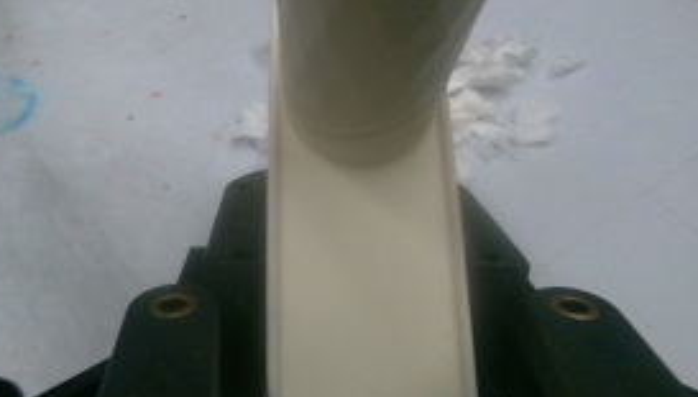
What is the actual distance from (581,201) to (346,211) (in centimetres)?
20.6

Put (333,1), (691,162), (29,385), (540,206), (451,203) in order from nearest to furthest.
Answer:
(333,1) → (451,203) → (29,385) → (540,206) → (691,162)

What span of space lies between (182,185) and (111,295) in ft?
0.194

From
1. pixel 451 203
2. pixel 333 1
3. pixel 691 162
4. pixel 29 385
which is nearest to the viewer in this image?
pixel 333 1

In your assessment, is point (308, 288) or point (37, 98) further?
point (37, 98)

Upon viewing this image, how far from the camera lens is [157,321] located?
67mm

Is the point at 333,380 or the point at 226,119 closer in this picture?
the point at 333,380

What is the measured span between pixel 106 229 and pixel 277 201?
17.3 centimetres

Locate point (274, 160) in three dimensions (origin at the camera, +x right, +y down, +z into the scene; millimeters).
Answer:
(-12, -6, 88)

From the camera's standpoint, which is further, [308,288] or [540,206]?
[540,206]

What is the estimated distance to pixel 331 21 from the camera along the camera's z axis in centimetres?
6.8

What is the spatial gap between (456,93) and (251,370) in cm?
24.3

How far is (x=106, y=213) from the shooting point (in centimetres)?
23.4

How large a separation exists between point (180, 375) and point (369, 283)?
0.101 ft

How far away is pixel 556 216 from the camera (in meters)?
0.256

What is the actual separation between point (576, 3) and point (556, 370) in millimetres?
337

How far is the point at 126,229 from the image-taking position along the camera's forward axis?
23.1 centimetres

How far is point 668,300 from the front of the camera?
0.776ft

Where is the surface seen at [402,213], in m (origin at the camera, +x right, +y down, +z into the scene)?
(0.008, 0.002, 0.085)

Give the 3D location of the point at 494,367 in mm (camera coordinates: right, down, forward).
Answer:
(20, 24, 79)

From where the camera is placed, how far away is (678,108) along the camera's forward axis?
0.304m

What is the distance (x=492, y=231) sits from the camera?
92mm

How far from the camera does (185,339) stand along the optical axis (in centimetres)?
6.4
